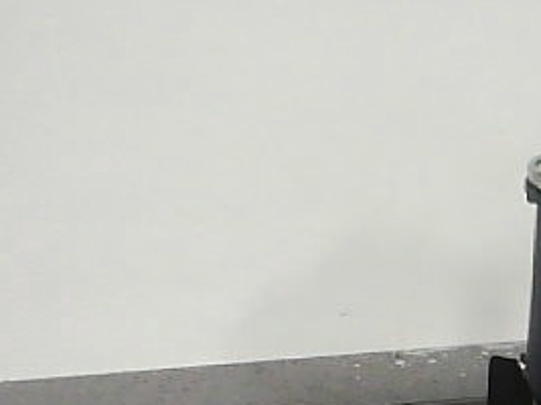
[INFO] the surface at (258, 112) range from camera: 56.8 cm.
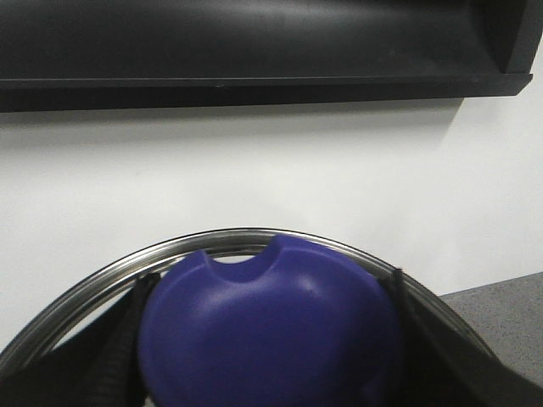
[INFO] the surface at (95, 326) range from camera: 7.9 cm.
